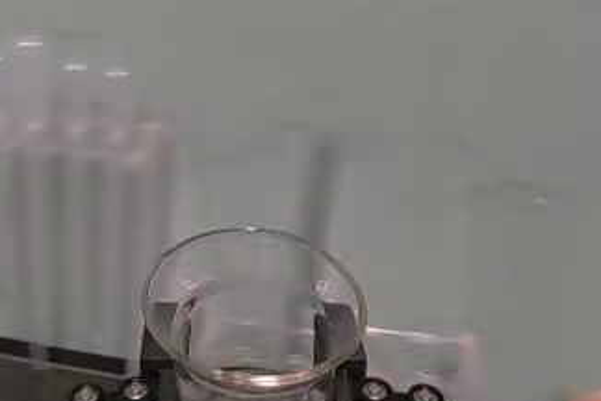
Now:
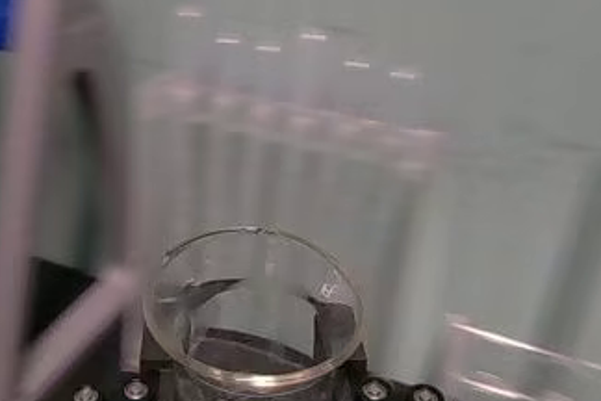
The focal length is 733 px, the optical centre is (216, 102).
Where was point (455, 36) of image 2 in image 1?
[176, 32]
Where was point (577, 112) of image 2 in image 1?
[290, 93]
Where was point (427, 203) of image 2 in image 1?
[173, 193]
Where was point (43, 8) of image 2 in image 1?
out of view
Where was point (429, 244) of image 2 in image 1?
[180, 231]
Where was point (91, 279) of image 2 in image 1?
out of view
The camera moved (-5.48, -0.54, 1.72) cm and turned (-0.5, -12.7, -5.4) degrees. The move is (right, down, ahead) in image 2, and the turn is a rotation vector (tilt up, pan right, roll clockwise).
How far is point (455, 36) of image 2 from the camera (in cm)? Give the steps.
In image 1: (176, 32)
Lens distortion: small
With the camera's turn undone = (176, 32) rotated by (0.5, 12.7, 5.4) degrees = (347, 29)
Shift in x = 347 - 455 = -108 px
Pixels from centre = 347 - 216 = 131 px
Depth = (focal length · move right - pixels from centre · move ahead) / shift = (733 · (-5.48) - 131 · 1.72) / (-108) = (-4016.84 - 225.32) / (-108) = -4242.16 / (-108) = 39.3 cm
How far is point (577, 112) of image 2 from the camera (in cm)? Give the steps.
In image 1: (290, 93)
Lens distortion: small
With the camera's turn undone = (290, 93) rotated by (0.5, 12.7, 5.4) degrees = (461, 101)
Shift in x = 461 - 577 = -116 px
Pixels from centre = 461 - 216 = 245 px
Depth = (focal length · move right - pixels from centre · move ahead) / shift = (733 · (-5.48) - 245 · 1.72) / (-116) = (-4016.84 - 421.4) / (-116) = -4438.24 / (-116) = 38.3 cm
